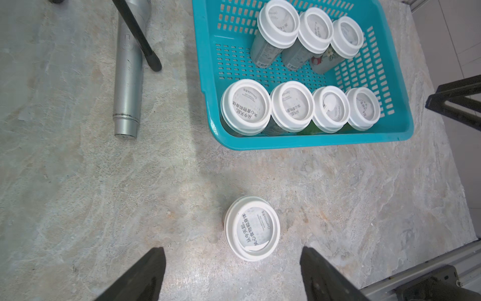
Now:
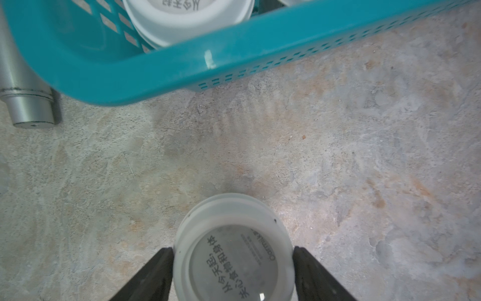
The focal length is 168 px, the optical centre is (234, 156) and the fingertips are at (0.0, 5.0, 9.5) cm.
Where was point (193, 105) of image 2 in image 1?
[220, 149]
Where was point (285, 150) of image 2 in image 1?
[264, 184]
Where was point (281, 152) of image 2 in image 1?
[262, 184]
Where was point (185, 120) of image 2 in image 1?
[214, 156]
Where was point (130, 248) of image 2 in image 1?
[162, 231]
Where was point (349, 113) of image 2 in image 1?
[294, 171]
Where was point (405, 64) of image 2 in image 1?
[317, 155]
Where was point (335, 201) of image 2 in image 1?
[286, 216]
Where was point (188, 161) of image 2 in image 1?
[212, 179]
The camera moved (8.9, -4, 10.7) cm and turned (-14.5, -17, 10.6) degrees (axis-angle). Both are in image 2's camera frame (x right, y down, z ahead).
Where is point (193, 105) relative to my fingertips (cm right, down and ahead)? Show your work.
Same point in image 1: (220, 149)
Lens distortion: small
With the camera's turn undone = (220, 149) rotated by (14.5, 17, -10.6) degrees = (266, 102)
Disparity in x = 266 − 193 = 73 px
Pixels from centre = 266 − 234 = 32 px
Depth = (focal length × move right − pixels from centre × move ahead) ÷ disparity = (168 × 8.9 − 32 × 10.7) ÷ 73 = (1495.2 − 342.4) ÷ 73 = 1152.8 ÷ 73 = 15.8 cm
Right of the camera ≈ -3.9 cm
Down from the camera ≈ -4.5 cm
From the fingertips = (right, down, depth) − fingertips = (-3.9, -4.5, 15.8) − (0.0, 5.0, 9.5) = (-3.9, -9.5, 6.3) cm
Between the fingers? no
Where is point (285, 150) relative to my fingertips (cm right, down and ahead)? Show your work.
Same point in image 1: (264, 184)
Lens distortion: small
With the camera's turn undone = (264, 184) rotated by (14.5, 17, -10.6) degrees = (321, 130)
Disparity in x = 321 − 285 = 36 px
Pixels from centre = 321 − 234 = 87 px
Depth = (focal length × move right − pixels from centre × move ahead) ÷ disparity = (168 × 8.9 − 87 × 10.7) ÷ 36 = (1495.2 − 930.9) ÷ 36 = 564.3 ÷ 36 = 15.7 cm
Right of the camera = (x − centre x) × depth ÷ focal length = (285 − 234) × 15.7 ÷ 168 = 4.8 cm
Down from the camera = (y − centre y) × depth ÷ focal length = (150 − 156) × 15.7 ÷ 168 = -0.6 cm
From the fingertips = (right, down, depth) − fingertips = (4.8, -0.6, 15.7) − (0.0, 5.0, 9.5) = (4.8, -5.6, 6.2) cm
Between the fingers? no
